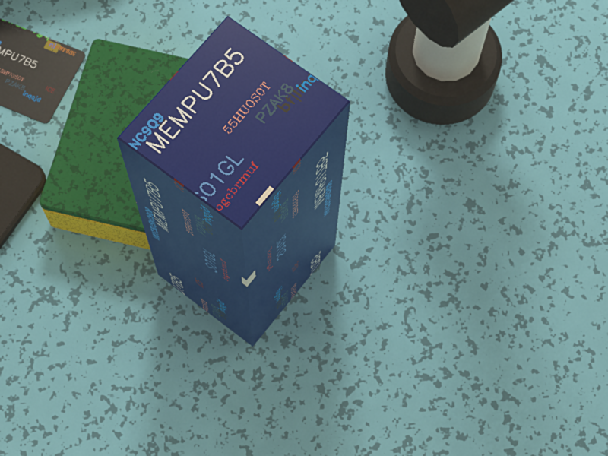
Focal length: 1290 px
how much farther the spot at pixel column 126, row 117 is than the box at pixel column 239, row 177 (millimetres) = 187
estimated depth of the spot at pixel column 594, row 436 (millimetres) = 732
measured distance the spot at pixel column 271, row 314 to the box at pixel column 239, row 177 (millimetres) = 180
